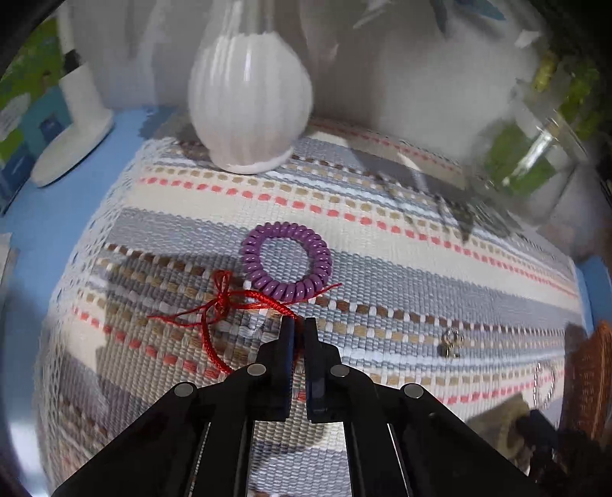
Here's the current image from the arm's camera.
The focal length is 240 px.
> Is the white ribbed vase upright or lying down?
Upright.
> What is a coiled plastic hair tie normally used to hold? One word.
Hair
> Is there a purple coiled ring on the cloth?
Yes, there is.
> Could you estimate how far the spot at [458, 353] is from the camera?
0.131 m
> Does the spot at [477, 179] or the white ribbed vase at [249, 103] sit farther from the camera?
The spot at [477, 179]
